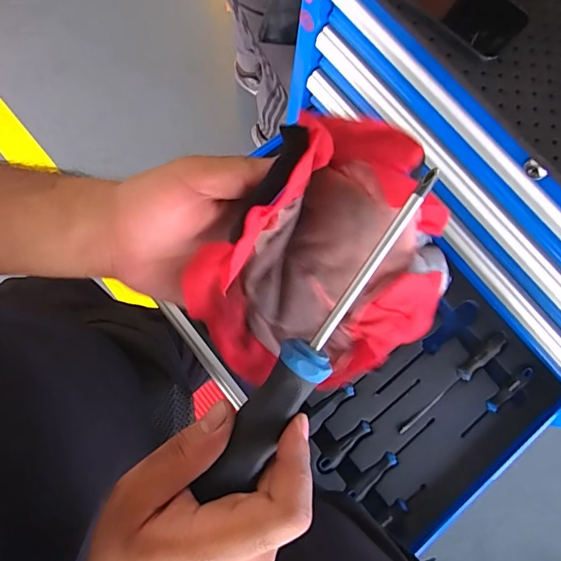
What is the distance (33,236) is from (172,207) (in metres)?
0.10

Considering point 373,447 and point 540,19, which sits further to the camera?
point 373,447

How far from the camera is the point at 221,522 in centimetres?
19.2

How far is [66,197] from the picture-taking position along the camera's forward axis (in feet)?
0.87

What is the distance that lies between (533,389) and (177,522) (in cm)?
64.7

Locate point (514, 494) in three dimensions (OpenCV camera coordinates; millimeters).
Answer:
(696, 634, 1332)

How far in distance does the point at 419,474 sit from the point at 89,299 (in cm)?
50.5

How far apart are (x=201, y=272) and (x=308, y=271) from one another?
0.06 m

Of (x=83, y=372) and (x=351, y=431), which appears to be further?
(x=351, y=431)

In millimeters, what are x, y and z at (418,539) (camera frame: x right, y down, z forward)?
(184, 347, 601)

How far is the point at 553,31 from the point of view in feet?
1.47

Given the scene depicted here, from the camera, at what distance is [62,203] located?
0.867ft

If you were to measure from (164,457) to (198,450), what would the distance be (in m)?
0.02

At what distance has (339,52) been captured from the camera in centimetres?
59.7

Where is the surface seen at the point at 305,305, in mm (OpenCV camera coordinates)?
(14, 14, 256)

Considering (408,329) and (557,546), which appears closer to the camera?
(408,329)

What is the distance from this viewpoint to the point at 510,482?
4.401ft

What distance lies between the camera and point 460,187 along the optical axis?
1.856ft

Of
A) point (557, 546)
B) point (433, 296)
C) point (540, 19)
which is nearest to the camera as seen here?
point (433, 296)

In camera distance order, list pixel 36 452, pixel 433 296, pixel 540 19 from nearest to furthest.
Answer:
pixel 433 296
pixel 36 452
pixel 540 19

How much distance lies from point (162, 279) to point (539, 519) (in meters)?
1.48

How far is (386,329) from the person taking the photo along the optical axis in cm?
26.4

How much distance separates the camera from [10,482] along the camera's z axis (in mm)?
261
